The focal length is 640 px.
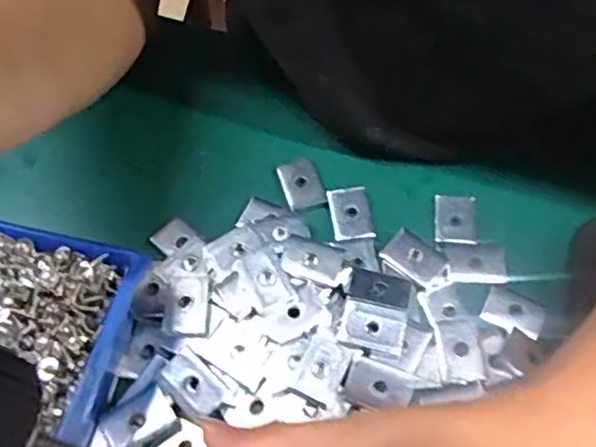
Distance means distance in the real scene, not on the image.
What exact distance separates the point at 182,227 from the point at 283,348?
3.14 inches

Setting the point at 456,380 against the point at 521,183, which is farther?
the point at 521,183

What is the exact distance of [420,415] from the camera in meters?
0.193

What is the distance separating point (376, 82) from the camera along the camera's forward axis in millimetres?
292

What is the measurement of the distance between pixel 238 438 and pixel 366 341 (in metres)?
0.086

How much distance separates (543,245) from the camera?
1.012 feet

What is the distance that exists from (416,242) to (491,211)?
0.147ft

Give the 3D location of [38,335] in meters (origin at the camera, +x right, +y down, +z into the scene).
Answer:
(-0.103, 0.044, 0.254)

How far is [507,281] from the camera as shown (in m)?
0.298

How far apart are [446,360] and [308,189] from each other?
10.9 centimetres

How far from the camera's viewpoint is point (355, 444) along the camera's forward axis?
194mm

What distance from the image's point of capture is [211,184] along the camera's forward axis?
33.6 cm

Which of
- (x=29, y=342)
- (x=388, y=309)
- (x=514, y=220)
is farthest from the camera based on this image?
(x=514, y=220)

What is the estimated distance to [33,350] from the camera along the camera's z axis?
0.253 m

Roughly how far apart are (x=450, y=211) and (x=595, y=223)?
2.82 inches

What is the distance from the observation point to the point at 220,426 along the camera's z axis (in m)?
0.213

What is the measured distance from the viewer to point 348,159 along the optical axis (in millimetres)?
337

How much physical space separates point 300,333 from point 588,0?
0.169m

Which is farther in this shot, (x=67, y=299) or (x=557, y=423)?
(x=67, y=299)

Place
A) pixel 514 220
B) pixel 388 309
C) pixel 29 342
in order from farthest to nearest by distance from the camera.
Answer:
pixel 514 220, pixel 388 309, pixel 29 342

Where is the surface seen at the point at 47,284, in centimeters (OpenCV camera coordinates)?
(-10.2, 2.5, 26.1)

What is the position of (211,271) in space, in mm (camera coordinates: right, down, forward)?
(-40, 22, 295)

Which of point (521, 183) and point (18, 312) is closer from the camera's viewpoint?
point (18, 312)
